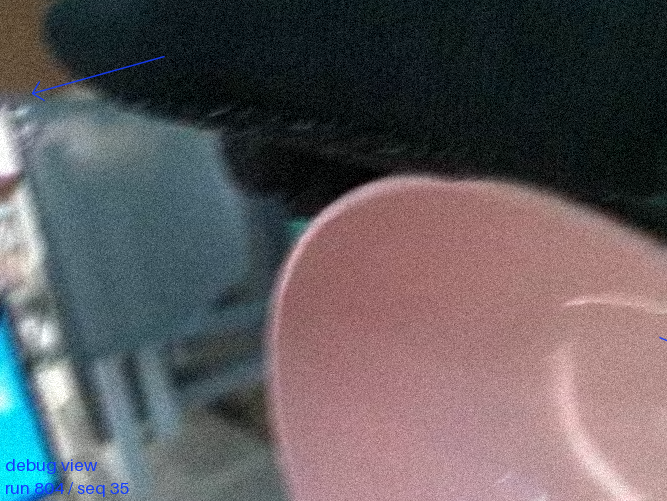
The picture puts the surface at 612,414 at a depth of 11.5 centimetres.
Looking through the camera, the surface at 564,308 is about 10.7 centimetres away.
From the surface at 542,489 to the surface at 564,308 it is 4.4 centimetres.
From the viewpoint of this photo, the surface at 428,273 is 10.4 centimetres away.
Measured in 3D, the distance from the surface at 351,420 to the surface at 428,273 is 4.0 centimetres.
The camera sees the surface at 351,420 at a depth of 12.3 centimetres.
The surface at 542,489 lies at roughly 12.3 centimetres from the camera.
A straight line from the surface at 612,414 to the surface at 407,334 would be 4.4 centimetres long.
